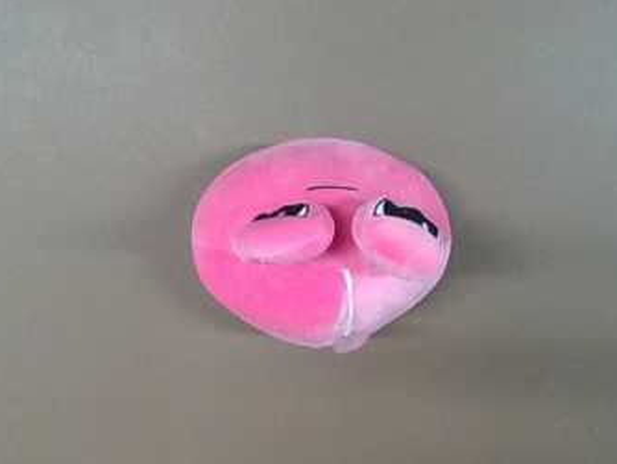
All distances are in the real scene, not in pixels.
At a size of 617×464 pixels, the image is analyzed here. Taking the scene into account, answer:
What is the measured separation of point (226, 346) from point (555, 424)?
11.48 inches

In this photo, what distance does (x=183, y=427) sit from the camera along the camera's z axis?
0.618m

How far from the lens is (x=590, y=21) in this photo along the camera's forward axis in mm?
588

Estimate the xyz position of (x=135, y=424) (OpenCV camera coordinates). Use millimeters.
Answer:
(-154, 172, 617)

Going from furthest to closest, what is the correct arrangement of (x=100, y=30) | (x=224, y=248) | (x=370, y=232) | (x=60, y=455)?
(x=60, y=455)
(x=100, y=30)
(x=224, y=248)
(x=370, y=232)

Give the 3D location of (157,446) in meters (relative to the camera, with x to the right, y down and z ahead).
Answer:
(-0.135, 0.193, 0.620)

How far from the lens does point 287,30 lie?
0.580m

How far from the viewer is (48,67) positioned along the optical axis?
1.895ft

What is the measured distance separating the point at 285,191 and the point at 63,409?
306mm

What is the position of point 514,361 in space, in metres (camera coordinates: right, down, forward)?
(0.173, 0.111, 0.619)

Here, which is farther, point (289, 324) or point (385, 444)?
point (385, 444)

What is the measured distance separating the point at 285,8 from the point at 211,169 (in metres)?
0.137

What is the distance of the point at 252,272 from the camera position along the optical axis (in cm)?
47.6

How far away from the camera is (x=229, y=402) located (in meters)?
0.616

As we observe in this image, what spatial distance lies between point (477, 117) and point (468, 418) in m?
0.253

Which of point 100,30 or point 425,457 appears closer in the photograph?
point 100,30

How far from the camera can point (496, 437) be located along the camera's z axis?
2.058ft

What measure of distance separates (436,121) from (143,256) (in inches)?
10.38

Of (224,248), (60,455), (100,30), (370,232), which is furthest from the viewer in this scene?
(60,455)

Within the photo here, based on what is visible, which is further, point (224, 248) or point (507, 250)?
point (507, 250)

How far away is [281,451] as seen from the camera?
624 mm

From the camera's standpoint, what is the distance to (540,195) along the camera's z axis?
1.980 ft

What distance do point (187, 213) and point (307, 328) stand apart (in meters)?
0.163
